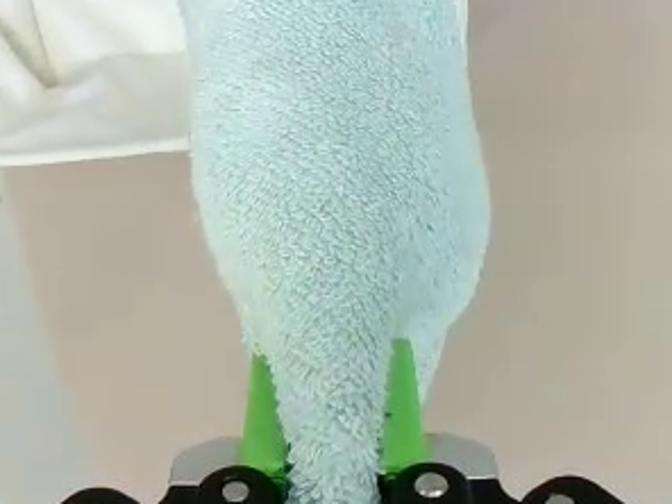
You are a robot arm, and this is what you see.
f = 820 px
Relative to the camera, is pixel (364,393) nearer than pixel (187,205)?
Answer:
Yes
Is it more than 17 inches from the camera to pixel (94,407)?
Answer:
Yes
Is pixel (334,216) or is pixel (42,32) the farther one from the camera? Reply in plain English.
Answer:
Pixel (42,32) is farther.
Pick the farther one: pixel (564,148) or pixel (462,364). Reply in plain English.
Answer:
That would be pixel (462,364).
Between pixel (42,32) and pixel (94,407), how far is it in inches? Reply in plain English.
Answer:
Just about 11.9 inches.
